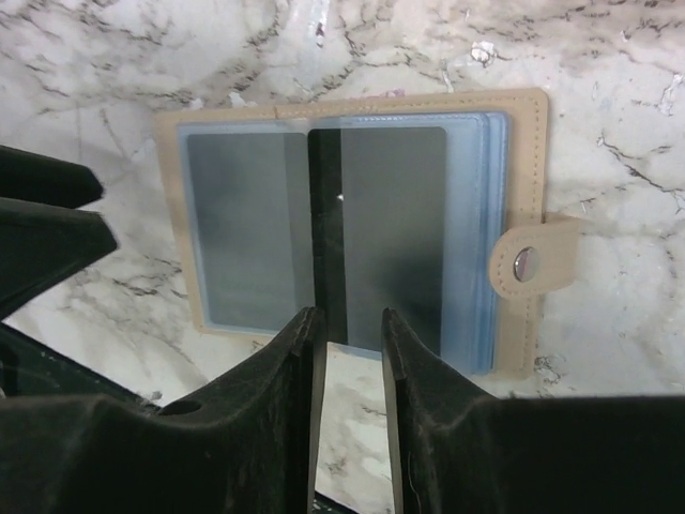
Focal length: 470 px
I'm checking: the spot at column 421, row 293 further than 30 cm from the camera?
nope
Which has more distance from the camera: the spot at column 382, row 266 or the spot at column 132, row 367?
spot at column 132, row 367
Looking at this photo, what's the depth of the spot at column 522, row 207, in cm? Roughly is fine.
16
Which one is less deep in the scene, the spot at column 269, row 316 or the spot at column 62, row 296?
spot at column 269, row 316
Could you check if the spot at column 27, row 124 is closer to the camera than 39 cm?
yep
